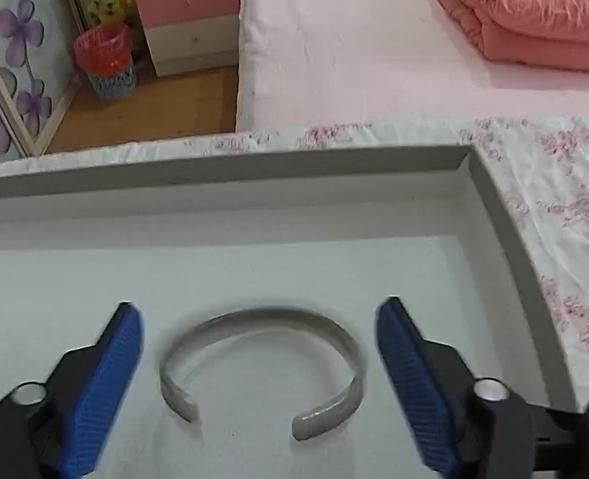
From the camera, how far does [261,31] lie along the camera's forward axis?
3.405ft

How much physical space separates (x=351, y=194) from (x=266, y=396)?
0.101 metres

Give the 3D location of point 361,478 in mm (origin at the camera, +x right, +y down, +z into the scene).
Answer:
(24, 83, 130)

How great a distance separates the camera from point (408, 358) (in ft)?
0.295

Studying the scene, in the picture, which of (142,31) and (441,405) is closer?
(441,405)

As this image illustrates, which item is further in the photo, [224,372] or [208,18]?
[208,18]

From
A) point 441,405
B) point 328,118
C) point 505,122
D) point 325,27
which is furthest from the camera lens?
point 325,27

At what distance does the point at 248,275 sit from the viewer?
18.6cm

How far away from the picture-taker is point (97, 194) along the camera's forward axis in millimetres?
202

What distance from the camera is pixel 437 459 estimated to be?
6.9cm

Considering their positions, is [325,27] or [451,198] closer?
[451,198]

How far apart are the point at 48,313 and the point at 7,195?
8.0cm

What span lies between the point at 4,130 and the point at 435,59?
56.66 inches

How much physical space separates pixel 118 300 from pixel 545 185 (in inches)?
9.13

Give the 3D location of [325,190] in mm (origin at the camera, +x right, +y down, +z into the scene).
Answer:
(15, -23, 200)

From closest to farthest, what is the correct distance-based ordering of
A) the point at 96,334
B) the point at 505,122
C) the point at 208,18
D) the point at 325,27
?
the point at 96,334 < the point at 505,122 < the point at 325,27 < the point at 208,18

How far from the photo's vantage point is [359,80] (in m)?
0.851

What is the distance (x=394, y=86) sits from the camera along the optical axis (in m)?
0.829

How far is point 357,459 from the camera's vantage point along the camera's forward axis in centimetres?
13.5

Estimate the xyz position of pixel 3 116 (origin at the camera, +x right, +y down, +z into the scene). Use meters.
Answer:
(-1.055, -0.428, 1.246)

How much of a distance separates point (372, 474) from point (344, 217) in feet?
0.378

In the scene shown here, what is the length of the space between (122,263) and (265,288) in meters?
0.071

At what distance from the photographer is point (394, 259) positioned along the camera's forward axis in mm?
186
